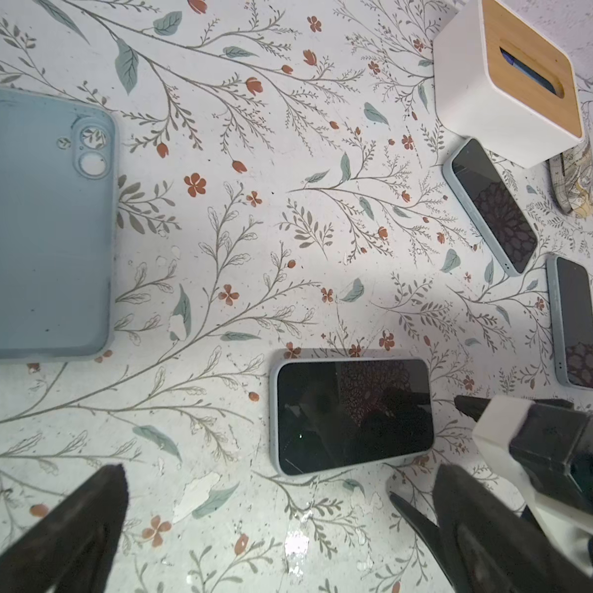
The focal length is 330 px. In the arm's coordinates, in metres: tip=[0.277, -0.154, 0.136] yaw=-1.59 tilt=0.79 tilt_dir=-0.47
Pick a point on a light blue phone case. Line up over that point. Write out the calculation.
Light blue phone case: at (33, 266)
Where the gripper would land: (202, 423)
Gap right in the image ≈ -0.100 m
Gap up in the image ≈ 0.085 m
Image right, in the arm's axes = (cos(yaw), sin(yaw)) = (cos(-1.59), sin(-1.59)) = (-0.019, -1.000)
Image up, in the arm's axes = (-sin(yaw), cos(yaw)) = (1.000, -0.019)
Move = gap right · image right + gap up · image up = -0.100 · (-0.019, -1.000) + 0.085 · (1.000, -0.019) = (0.087, 0.098) m
Goal = tip + move = (0.277, -0.154) + (0.087, 0.098) = (0.364, -0.056) m
Length of the move = √(0.087² + 0.098²) = 0.131 m
Already lined up (within 0.02 m)? 0.131 ≥ 0.02, so no
